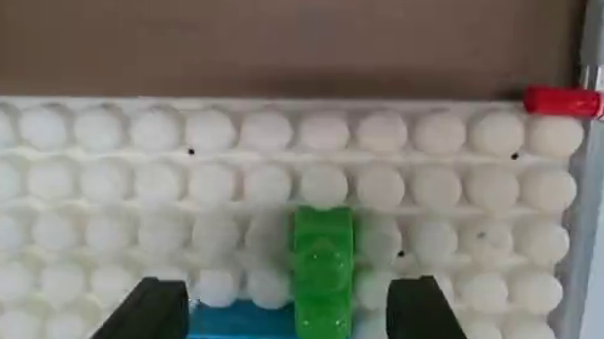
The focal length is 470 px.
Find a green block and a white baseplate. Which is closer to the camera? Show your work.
Green block: pixel (323, 236), depth ≈ 24.2 cm
White baseplate: pixel (75, 197), depth ≈ 27.6 cm
Depths: 24.2 < 27.6
Closer to the camera: green block
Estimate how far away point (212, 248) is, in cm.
27.3
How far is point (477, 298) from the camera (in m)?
0.27
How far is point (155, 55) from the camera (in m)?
0.29
